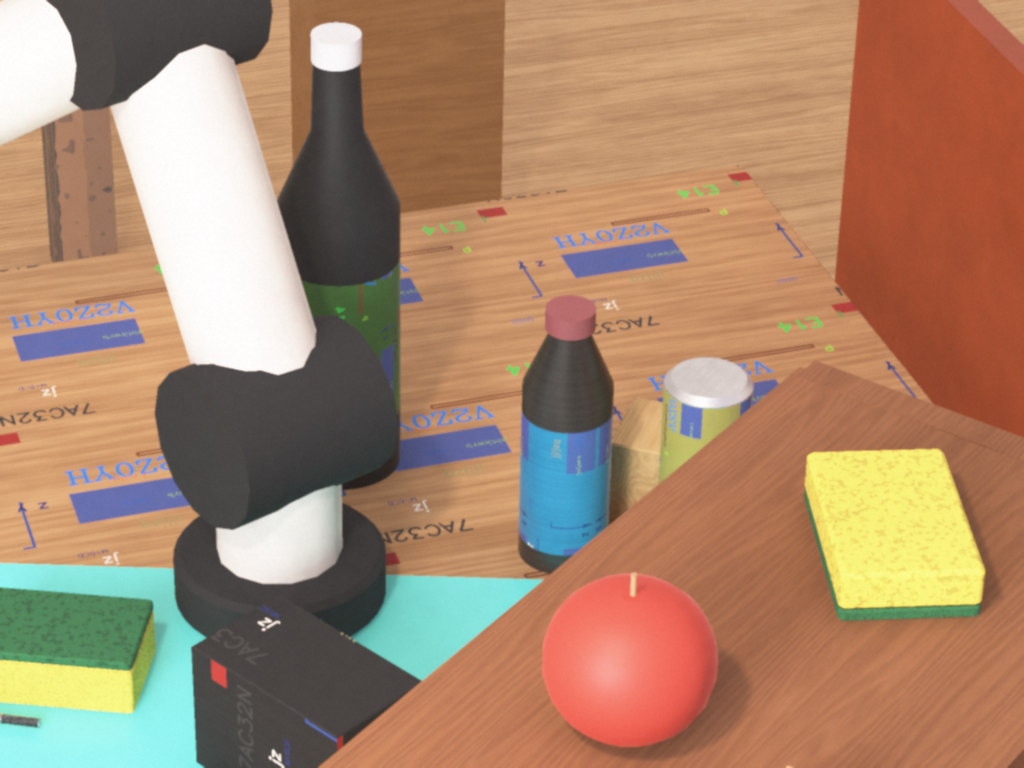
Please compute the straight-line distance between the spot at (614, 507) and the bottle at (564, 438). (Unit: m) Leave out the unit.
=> 0.11
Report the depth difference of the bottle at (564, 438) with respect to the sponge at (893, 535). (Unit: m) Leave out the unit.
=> 0.47
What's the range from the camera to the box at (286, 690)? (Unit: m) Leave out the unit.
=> 1.65
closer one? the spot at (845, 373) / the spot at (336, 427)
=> spot at (845, 373)
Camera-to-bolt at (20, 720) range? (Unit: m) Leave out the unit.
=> 1.74
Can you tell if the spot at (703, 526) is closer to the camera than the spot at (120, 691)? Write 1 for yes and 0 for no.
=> 1
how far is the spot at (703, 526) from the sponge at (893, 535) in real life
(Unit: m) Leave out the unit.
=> 0.09
